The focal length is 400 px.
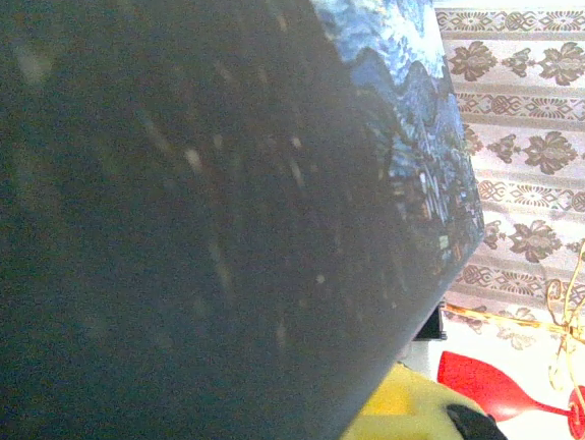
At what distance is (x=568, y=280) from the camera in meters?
0.61

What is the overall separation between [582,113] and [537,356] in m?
0.39

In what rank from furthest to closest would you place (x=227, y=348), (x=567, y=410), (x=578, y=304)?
(x=578, y=304) > (x=567, y=410) > (x=227, y=348)

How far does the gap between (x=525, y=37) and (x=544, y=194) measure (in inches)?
10.17

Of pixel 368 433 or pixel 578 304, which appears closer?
pixel 368 433

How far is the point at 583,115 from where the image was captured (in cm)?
61.8

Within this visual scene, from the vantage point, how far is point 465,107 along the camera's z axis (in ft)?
2.20

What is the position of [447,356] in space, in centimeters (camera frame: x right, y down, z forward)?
(21.4, 18.9, 55.0)

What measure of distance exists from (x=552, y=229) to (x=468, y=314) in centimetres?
21.1

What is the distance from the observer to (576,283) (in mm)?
611

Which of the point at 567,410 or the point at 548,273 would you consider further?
the point at 548,273

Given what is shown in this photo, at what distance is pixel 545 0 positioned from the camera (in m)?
0.63

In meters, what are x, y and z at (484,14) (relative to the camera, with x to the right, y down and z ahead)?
(0.324, -0.346, 0.666)

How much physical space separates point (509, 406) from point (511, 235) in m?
0.26

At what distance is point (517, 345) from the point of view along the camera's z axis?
2.065 feet

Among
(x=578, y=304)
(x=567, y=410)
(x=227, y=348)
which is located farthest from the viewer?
(x=578, y=304)

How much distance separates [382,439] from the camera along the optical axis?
0.197 feet

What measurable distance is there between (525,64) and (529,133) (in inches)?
4.50

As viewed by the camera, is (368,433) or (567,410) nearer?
(368,433)

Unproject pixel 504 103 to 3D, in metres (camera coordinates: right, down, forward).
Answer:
(0.348, -0.192, 0.653)

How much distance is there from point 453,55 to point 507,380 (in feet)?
1.70

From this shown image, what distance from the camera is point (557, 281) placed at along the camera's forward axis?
0.62 metres

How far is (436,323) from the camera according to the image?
0.718ft
